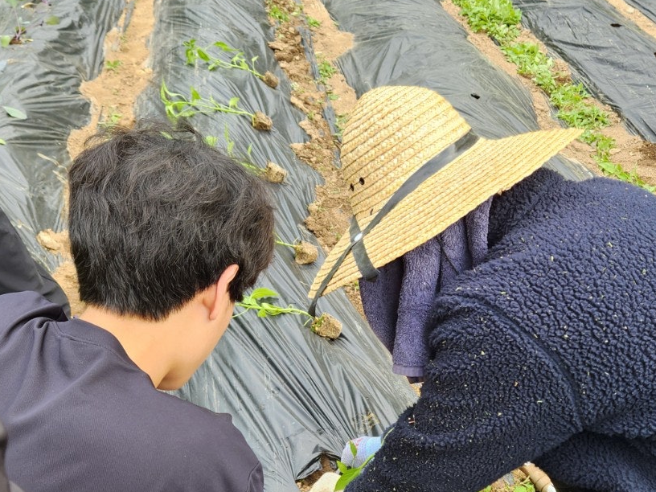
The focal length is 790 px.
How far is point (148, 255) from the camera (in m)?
0.816
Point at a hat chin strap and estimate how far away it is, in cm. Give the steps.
Position in the image: (387, 207)
Edge pixels: (309, 313), (469, 129)
Apparent size = √((469 − 309)² + (313 − 129)²) = 244 px
Actual size ≈ 28.8 cm
Depth = focal length × actual size ÷ apparent size = 790 × 28.8 ÷ 244 = 93.2 cm
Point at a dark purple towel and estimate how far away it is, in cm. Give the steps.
Position in the image: (421, 288)
Edge pixels: (384, 343), (491, 198)
Apparent size = √((491 − 384)² + (343 − 198)²) = 180 px
Actual size ≈ 21.9 cm
Depth = focal length × actual size ÷ apparent size = 790 × 21.9 ÷ 180 = 96.1 cm
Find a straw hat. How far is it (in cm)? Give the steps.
Position in the image: (432, 187)
Edge pixels: (309, 290), (576, 129)
Apparent size = √((576 − 309)² + (290 − 129)²) = 312 px
Actual size ≈ 36.7 cm
Depth = focal length × actual size ÷ apparent size = 790 × 36.7 ÷ 312 = 92.9 cm
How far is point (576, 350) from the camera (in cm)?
82.5
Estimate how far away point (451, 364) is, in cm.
86.9
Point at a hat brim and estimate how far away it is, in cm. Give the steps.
Position in the image: (444, 200)
Edge pixels: (309, 291), (575, 129)
Apparent size = √((575 − 309)² + (291 − 129)²) = 311 px
Actual size ≈ 36.0 cm
Depth = focal length × actual size ÷ apparent size = 790 × 36.0 ÷ 311 = 91.4 cm
